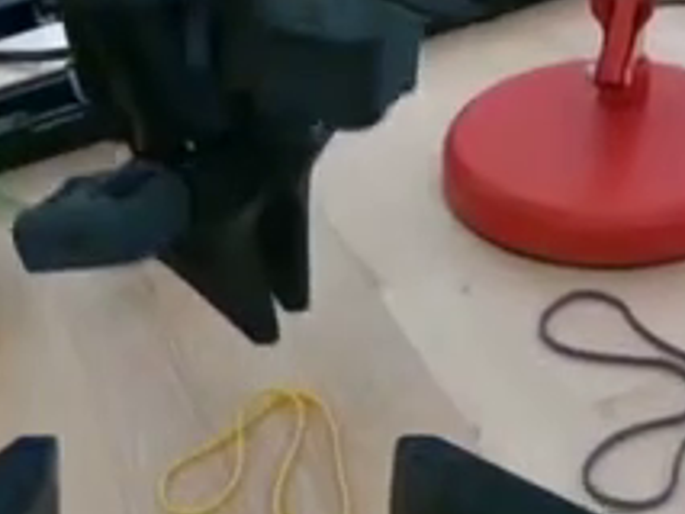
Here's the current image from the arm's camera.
Camera distance of pixel [503, 489]? Give it in millimetres. Digits only.

94

Would you say pixel [143, 448] sits under 200 mm away from the camera?

nope

Estimate the true distance between pixel [586, 239] and pixel [622, 81]. Give it in millimetres. Digits only.

82

Let me know the depth of pixel [127, 412]. Give it in millimetres. Digits only.

445

